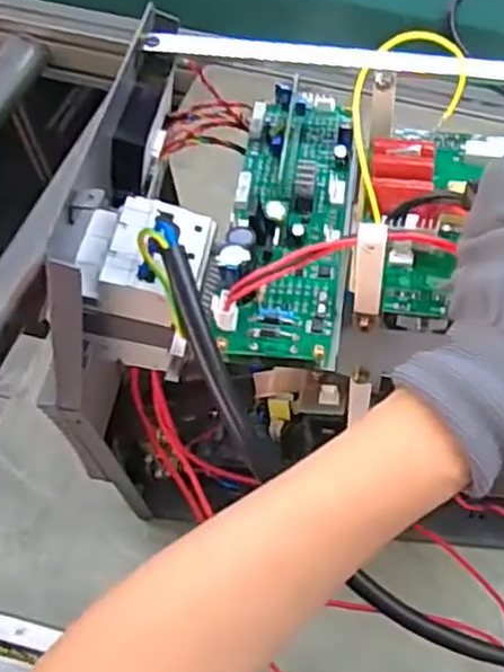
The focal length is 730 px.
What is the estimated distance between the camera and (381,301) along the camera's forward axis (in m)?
0.351

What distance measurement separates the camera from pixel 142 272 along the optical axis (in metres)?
0.354

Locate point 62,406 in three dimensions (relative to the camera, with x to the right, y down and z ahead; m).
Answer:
(-0.098, 0.038, 0.413)

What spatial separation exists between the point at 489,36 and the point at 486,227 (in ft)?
2.215

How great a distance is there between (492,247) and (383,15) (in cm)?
74.0

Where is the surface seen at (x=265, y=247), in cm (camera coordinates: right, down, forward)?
(1.0, -4.5, 37.3)

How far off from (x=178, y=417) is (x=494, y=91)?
1.745 ft

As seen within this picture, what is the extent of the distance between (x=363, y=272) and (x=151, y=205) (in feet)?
0.383

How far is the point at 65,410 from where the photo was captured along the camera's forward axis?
421 mm

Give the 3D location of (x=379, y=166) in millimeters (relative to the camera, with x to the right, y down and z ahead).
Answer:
(70, -90, 380)

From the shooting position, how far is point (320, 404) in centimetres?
44.7

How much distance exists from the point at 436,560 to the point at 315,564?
26.7 centimetres

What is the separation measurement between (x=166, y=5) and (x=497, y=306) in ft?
2.774

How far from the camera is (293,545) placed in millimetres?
282

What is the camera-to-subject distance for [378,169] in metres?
0.380

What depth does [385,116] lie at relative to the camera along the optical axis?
394 millimetres

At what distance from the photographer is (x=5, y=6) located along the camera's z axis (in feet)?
3.225

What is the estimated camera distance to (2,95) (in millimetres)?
886
